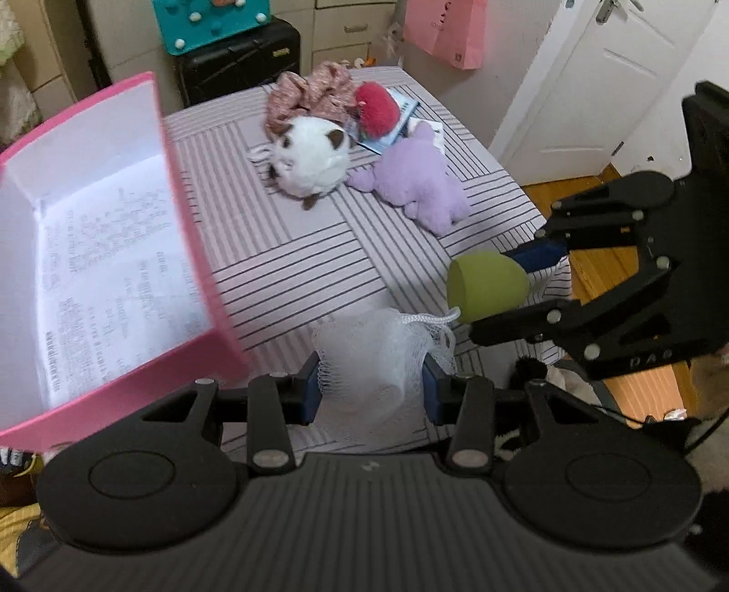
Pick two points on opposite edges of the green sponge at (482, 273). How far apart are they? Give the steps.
Physical size ~ 3.3 cm
Opposite edges: (475, 252), (495, 313)
Size in pixels = sqrt((495 - 475)**2 + (313 - 252)**2) = 64 px
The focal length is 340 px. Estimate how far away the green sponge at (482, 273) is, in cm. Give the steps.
Distance from the camera = focal length * physical size / size in pixels = 340 * 3.3 / 64 = 17.5 cm
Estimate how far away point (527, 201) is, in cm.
36.4
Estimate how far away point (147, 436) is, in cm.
5.6
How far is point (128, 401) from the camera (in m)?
0.148
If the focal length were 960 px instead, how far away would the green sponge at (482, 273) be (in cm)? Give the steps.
Distance from the camera = focal length * physical size / size in pixels = 960 * 3.3 / 64 = 49.5 cm
